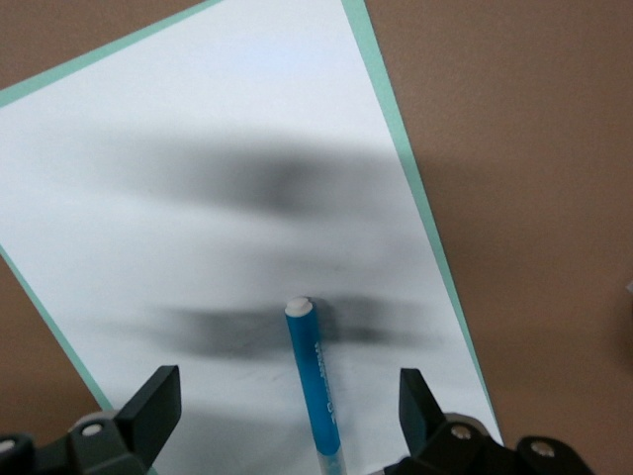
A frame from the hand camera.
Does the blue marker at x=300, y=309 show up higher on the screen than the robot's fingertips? yes
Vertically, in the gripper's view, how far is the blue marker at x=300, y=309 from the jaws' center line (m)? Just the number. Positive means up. 0.016
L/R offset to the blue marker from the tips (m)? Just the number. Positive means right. 0.001
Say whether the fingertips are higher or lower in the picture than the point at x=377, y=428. higher
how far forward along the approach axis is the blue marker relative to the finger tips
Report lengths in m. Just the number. 0.047
